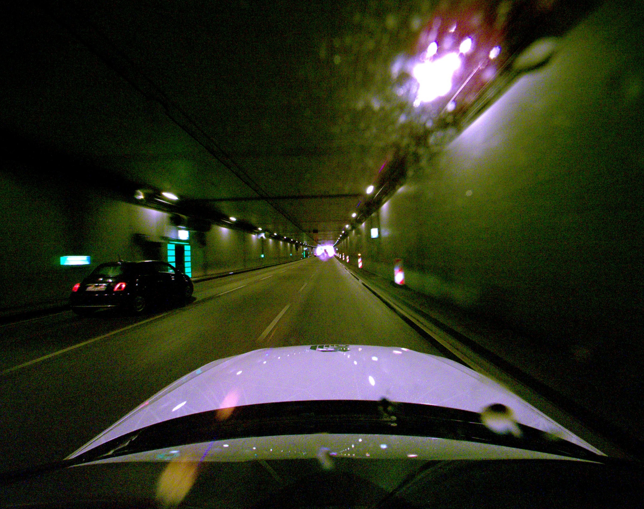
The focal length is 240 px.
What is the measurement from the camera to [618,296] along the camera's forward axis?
2665 mm

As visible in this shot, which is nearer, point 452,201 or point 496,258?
point 496,258

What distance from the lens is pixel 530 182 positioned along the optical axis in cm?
378

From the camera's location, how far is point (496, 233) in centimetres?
457

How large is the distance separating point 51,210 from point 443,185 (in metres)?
12.6

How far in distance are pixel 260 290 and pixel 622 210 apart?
414 inches

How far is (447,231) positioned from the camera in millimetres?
6457

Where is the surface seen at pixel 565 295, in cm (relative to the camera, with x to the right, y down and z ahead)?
(322, 56, 324)

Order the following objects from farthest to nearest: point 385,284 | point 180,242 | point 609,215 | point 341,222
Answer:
point 341,222 > point 180,242 > point 385,284 > point 609,215

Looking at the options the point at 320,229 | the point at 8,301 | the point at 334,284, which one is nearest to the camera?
the point at 8,301

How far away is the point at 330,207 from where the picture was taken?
61.5ft

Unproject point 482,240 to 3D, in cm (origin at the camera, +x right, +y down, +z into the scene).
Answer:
(324, -26, 501)

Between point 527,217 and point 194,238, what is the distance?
705 inches

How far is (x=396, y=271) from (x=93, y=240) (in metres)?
12.3

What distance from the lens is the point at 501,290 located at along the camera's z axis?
449 centimetres

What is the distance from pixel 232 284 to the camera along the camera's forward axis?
1314 cm

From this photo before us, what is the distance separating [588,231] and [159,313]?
8.87 metres

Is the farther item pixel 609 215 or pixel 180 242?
pixel 180 242

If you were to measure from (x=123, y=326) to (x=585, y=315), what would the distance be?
8.26 m

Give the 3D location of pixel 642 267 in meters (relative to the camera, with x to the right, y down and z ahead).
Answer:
(3.21, 0.15, 2.45)

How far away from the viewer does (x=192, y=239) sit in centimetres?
1651

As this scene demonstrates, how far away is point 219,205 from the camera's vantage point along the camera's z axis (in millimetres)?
16547

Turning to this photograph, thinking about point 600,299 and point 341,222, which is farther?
point 341,222
